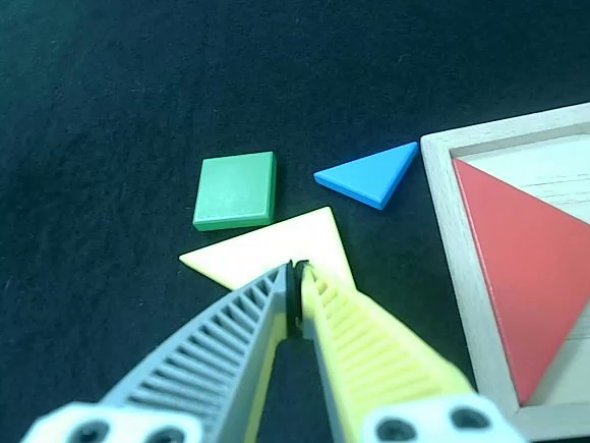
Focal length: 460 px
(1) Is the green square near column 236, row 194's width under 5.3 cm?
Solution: yes
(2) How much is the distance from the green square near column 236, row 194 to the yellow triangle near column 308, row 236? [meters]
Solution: Around 0.040 m.
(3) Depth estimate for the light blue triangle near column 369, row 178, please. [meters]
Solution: That's 0.194 m.
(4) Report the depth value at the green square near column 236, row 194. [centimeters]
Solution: It's 20.1 cm away.
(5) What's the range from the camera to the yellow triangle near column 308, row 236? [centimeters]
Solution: About 18.4 cm.
